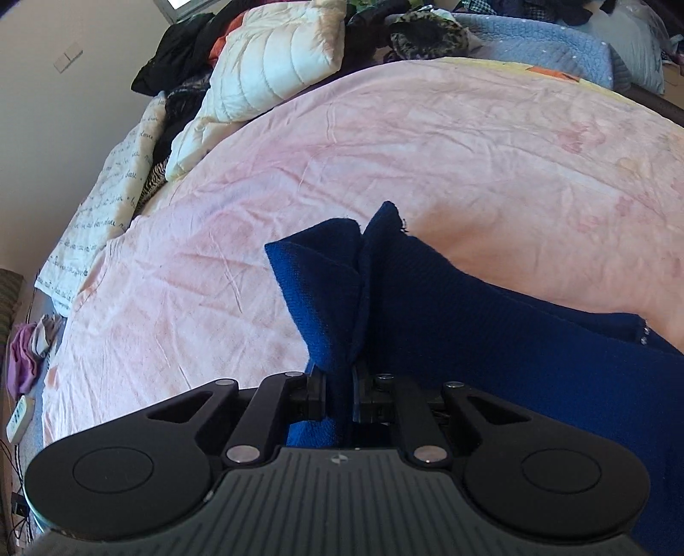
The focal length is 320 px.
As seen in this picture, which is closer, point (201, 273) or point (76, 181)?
point (201, 273)

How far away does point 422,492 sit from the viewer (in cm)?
4.7

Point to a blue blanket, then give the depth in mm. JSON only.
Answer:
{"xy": [533, 47], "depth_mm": 390}

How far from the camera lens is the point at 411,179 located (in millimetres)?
286

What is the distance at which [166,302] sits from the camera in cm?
34.4

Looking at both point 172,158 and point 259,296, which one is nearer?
point 259,296

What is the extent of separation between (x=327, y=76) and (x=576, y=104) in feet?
1.270

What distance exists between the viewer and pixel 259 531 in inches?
1.49

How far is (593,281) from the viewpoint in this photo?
177 millimetres

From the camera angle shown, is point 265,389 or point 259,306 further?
point 259,306

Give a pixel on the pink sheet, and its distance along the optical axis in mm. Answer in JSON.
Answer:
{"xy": [384, 142], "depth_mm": 327}

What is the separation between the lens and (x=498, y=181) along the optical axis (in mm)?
248

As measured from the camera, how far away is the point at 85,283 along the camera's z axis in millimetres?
518

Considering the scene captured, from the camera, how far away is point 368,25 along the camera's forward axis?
1.592 ft

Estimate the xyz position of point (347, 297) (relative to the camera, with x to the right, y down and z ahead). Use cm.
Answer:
(0.4, 0.5, 13.6)

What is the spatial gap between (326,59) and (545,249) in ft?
1.429

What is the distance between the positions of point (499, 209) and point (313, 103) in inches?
13.27

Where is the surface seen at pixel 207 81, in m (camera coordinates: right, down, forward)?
(-0.327, -0.508, 0.621)

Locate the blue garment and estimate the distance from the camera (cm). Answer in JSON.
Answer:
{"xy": [492, 342], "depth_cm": 15.6}

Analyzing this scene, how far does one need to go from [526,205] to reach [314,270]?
0.201 m
